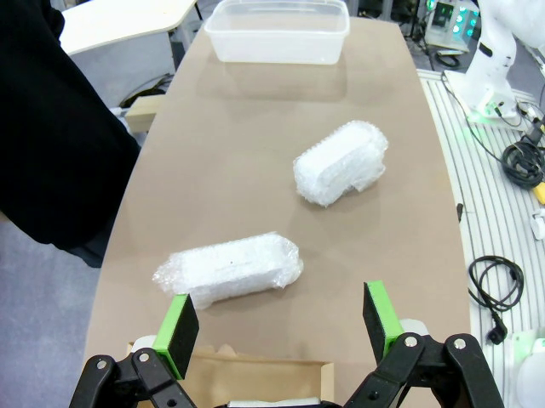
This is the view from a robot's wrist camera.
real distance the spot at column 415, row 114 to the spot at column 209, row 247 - 501 millimeters.
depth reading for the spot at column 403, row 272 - 436 millimeters.
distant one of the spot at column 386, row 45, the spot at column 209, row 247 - The spot at column 386, row 45.
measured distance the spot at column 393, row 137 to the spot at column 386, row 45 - 347 millimeters.
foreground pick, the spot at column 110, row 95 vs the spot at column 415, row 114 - The spot at column 415, row 114.
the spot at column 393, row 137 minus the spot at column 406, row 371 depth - 479 millimeters.
